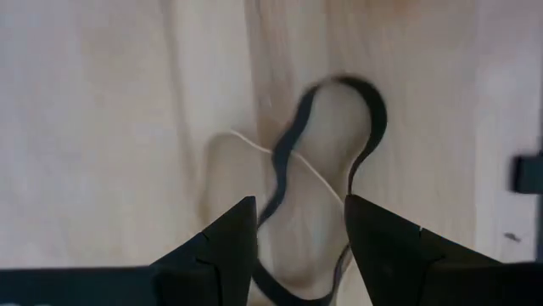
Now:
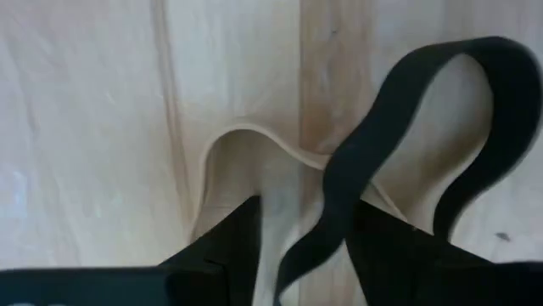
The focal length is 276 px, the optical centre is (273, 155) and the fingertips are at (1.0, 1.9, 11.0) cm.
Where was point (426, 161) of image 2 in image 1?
[338, 149]
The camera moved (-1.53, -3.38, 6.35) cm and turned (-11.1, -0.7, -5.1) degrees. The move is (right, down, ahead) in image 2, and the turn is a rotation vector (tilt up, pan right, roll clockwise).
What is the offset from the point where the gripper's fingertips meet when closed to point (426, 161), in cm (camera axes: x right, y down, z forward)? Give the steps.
Match in image 1: (338, 149)
Lens distortion: small
Corrected for the turn = (338, 149) rotated by (11.1, 0.7, 5.1) degrees = (346, 101)
Parallax in x = 346 - 426 = -80 px
Pixels from centre = 346 - 273 = 73 px
Depth = (focal length * move right - pixels from centre * move ahead) / parallax = (276 * (-1.53) - 73 * 6.35) / (-80) = (-422.28 - 463.55) / (-80) = -885.83 / (-80) = 11.1 cm
Right of the camera = (x - centre x) * depth / focal length = (426 - 273) * 11.1 / 276 = 6.2 cm
Down from the camera = (y - centre y) * depth / focal length = (161 - 155) * 11.1 / 276 = 0.2 cm
From the fingertips = (right, down, depth) - fingertips = (6.2, 0.2, 11.1) - (1.0, 1.9, 11.0) = (5.2, -1.7, 0.1) cm
If I closed now, would that point be between the fingertips? no
